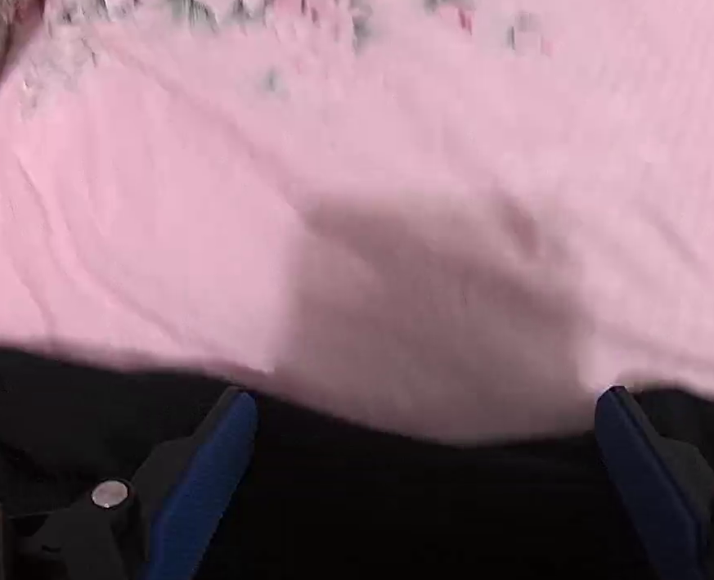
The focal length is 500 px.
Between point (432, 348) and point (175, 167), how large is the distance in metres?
0.125

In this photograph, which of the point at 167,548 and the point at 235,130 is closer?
the point at 167,548

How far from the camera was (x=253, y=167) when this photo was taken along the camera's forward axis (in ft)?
0.614

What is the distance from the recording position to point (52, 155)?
20.5 centimetres

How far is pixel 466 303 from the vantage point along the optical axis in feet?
0.518

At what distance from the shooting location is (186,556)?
0.258 feet

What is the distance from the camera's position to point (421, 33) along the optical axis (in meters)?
0.204

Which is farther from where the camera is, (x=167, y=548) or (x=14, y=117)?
(x=14, y=117)

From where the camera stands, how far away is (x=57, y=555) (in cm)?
6.3

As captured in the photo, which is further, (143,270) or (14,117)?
(14,117)

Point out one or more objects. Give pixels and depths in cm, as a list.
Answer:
- pink bedsheet (425,164): 17.9 cm

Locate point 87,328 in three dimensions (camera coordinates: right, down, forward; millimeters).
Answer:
(-103, 16, 171)

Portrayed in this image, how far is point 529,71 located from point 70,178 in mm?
209

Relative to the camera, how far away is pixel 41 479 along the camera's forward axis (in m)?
0.146

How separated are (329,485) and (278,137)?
12.9 centimetres

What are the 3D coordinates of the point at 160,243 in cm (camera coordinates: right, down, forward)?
(-7.5, -1.7, 18.0)

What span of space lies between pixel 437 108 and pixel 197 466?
157mm

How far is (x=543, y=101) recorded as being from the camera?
0.185 m
